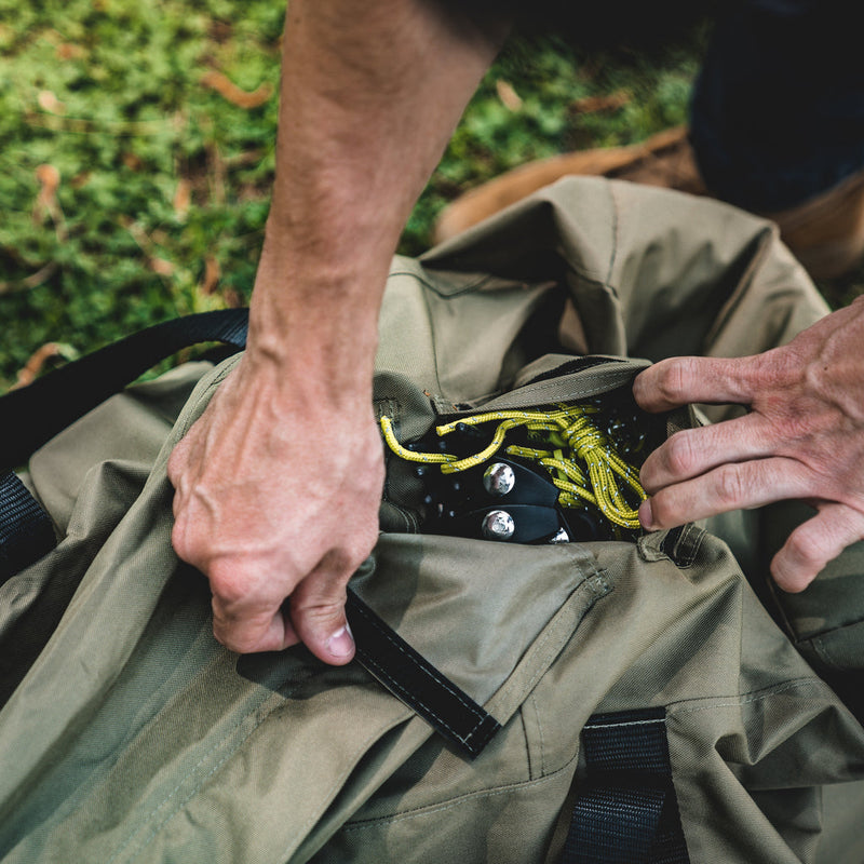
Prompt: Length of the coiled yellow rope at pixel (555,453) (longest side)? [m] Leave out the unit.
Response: 0.124

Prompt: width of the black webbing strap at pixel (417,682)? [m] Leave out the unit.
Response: 0.019

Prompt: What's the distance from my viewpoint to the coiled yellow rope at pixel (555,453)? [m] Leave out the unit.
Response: 0.465

